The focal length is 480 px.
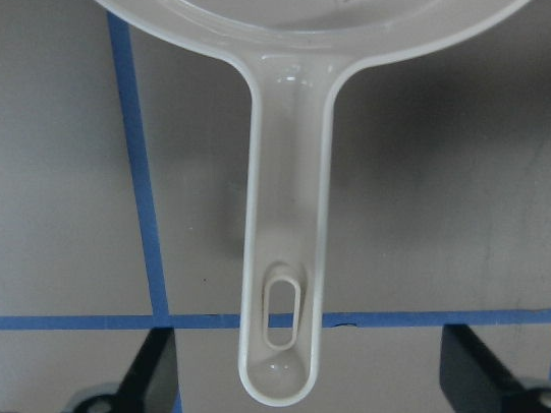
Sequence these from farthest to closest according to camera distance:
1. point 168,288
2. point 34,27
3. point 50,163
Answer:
point 168,288 → point 50,163 → point 34,27

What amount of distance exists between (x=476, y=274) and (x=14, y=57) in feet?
0.88

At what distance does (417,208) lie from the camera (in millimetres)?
256

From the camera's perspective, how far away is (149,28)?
0.17m

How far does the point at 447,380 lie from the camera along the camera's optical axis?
5.44 inches

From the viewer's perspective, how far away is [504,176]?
9.79 inches

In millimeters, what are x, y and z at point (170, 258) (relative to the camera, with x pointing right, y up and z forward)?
(-60, -30, 271)

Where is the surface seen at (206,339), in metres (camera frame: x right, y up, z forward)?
(-0.042, -0.081, 0.287)

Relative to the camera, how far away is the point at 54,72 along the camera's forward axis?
0.788 ft

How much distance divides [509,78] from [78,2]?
0.692 ft

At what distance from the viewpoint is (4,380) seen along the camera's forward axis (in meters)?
0.30

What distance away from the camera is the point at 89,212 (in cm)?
26.3

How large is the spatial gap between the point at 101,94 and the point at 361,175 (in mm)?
140

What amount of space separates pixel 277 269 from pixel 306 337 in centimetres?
2.8

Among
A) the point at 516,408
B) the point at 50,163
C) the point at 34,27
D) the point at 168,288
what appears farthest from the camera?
the point at 168,288

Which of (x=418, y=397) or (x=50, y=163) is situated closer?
(x=50, y=163)

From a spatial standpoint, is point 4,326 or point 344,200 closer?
point 344,200

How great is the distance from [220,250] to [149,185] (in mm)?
53

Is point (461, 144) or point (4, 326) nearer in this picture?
point (461, 144)

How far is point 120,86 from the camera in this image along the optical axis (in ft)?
0.79

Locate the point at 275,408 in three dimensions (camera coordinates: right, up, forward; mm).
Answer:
(0, -130, 302)

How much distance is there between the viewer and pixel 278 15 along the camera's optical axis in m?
0.22

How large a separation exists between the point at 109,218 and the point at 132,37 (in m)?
0.10
